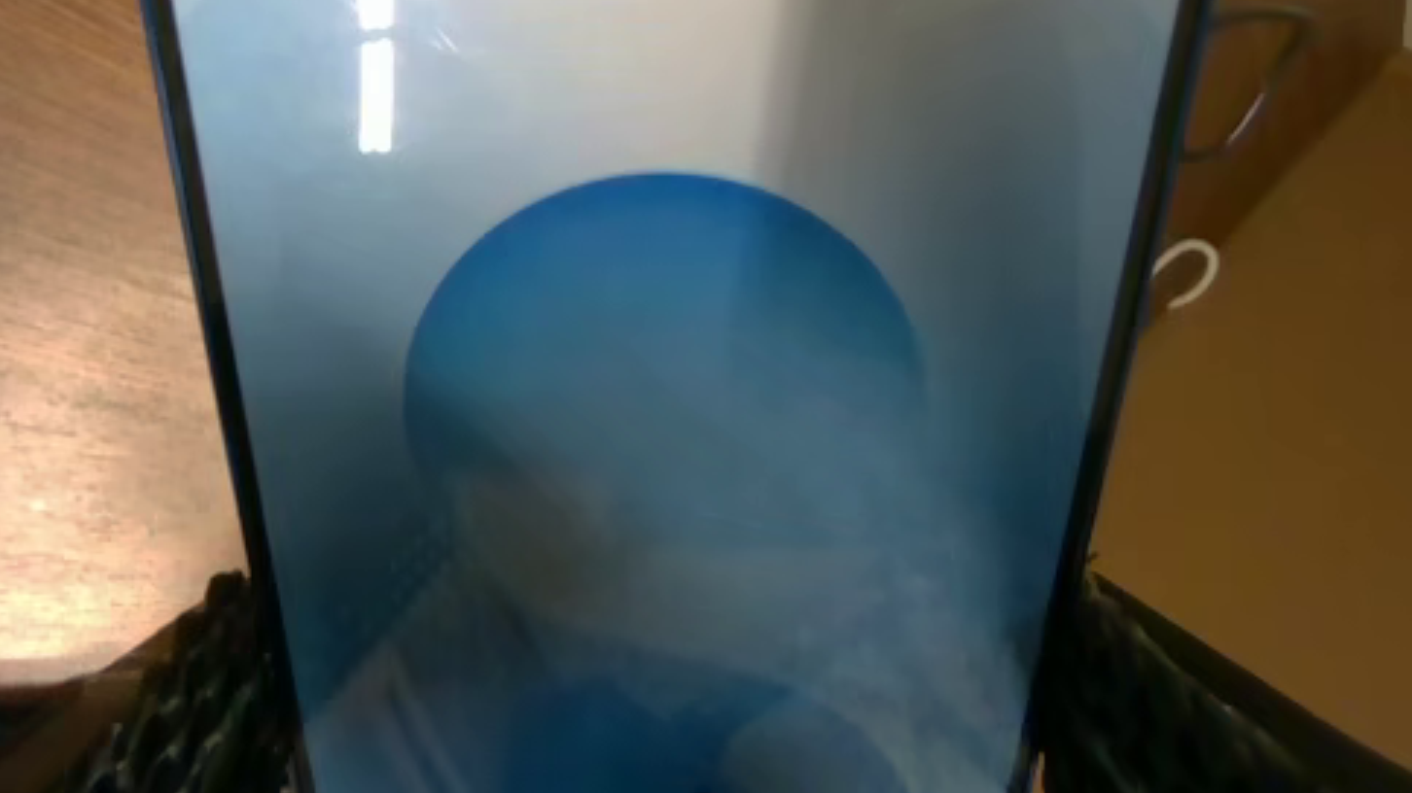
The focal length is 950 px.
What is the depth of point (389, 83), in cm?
7.1
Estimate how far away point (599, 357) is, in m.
0.080
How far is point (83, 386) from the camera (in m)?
0.295
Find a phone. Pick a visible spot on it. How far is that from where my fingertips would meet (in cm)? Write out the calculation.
Where the fingertips would meet: pixel (663, 628), depth ≈ 9.5 cm
Phone: pixel (675, 62), depth ≈ 7.1 cm
Forward = object depth − fingertip depth = 7.1 − 9.5 = -2.4 cm
Right of the fingertips ≈ 0.1 cm
Down from the fingertips ≈ -5.1 cm
Straight-line distance = √(forward² + right² + down²) = √((-2.4)² + 0.1² + (-5.1)²) = 5.6 cm
